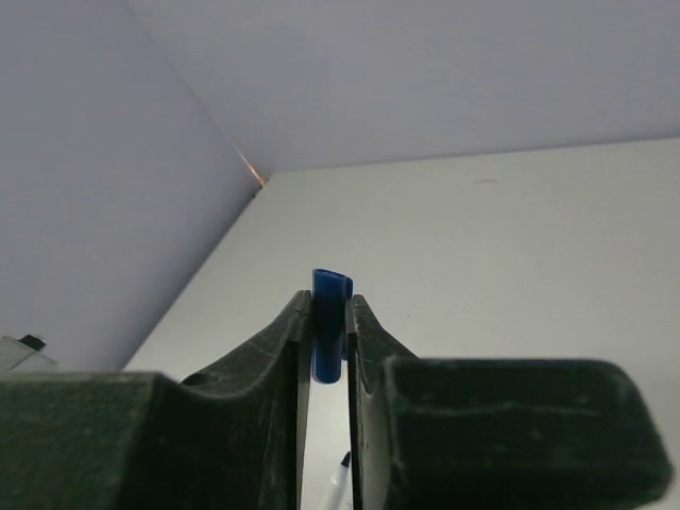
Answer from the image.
How far away does the spot at pixel <346, 37> sit from the point where this was shot? [inches] Round it. Just the number. 24
How far away does the spot at pixel <315, 86> sit from the point where this was shot? [inches] Round it. Just the number. 28
How far away does the spot at pixel <23, 156> sit from the point where this was shot? [inches] Round it. Just the number. 24
How far away does the spot at pixel <385, 84> sit from the point where this was shot? [inches] Round it. Just the number. 25
How far away does the spot at pixel <21, 68> sit from the point where this was shot? [inches] Round it. Just the number. 24
How far away does the spot at pixel <571, 166> sit from the point where this was shot? [inches] Round it. Just the number. 23
Find the distance between the spot at pixel <69, 106> and the camera. [inches] Round it. Just the number. 26
What is the Euclidean distance between the spot at pixel <315, 86> and the spot at pixel <23, 156>? [inches] Round it. Just the number. 18
